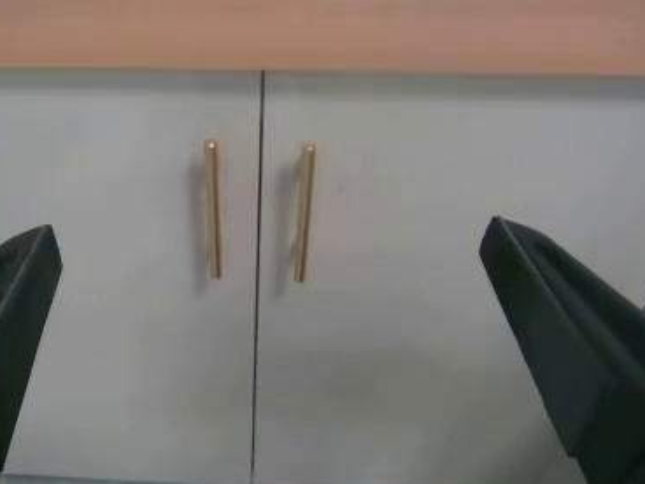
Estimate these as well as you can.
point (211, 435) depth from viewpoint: 29.9 inches
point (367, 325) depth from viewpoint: 25.2 inches
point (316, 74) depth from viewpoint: 17.5 inches
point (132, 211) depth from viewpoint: 20.2 inches
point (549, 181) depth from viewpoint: 21.1 inches
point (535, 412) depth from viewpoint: 30.0 inches
